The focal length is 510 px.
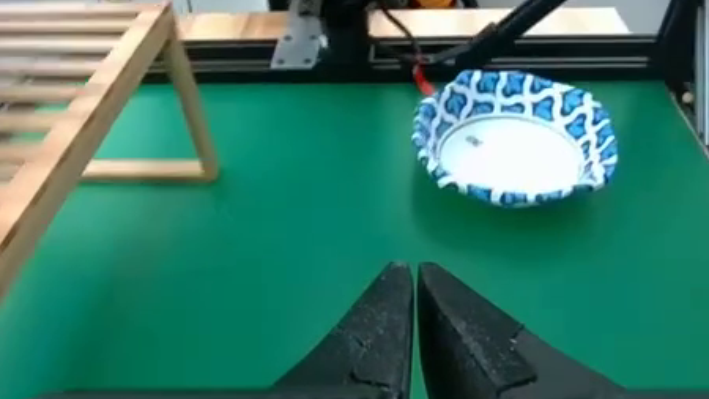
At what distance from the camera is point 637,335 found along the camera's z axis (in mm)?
370

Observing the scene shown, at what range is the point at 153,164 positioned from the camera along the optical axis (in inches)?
20.02

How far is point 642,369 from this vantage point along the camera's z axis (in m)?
0.35

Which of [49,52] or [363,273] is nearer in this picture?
[49,52]

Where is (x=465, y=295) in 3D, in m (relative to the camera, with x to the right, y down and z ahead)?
(0.019, 0.017, 0.088)

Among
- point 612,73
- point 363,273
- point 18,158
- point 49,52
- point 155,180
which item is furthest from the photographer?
point 612,73

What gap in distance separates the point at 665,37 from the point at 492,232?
0.34 metres

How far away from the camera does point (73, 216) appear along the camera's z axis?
18.72 inches

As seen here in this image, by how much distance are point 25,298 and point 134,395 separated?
458 mm

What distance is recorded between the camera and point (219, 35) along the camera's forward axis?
69.8 centimetres

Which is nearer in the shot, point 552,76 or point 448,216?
point 448,216

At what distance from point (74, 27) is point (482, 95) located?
1.212 feet

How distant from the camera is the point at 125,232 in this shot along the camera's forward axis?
1.513 ft

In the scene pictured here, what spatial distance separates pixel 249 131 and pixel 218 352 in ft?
0.84

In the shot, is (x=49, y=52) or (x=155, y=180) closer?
(x=49, y=52)

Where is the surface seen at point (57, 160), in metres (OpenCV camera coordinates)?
(-0.148, -0.020, 0.256)

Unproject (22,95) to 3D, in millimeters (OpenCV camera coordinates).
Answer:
(-193, -61, 299)

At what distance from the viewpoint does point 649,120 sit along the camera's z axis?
1.783ft

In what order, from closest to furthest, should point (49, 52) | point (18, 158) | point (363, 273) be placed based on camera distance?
point (18, 158) → point (49, 52) → point (363, 273)

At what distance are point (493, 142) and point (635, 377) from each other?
0.813ft

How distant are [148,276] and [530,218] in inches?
13.08

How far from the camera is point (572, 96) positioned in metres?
0.50

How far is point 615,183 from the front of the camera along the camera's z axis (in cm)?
48.0
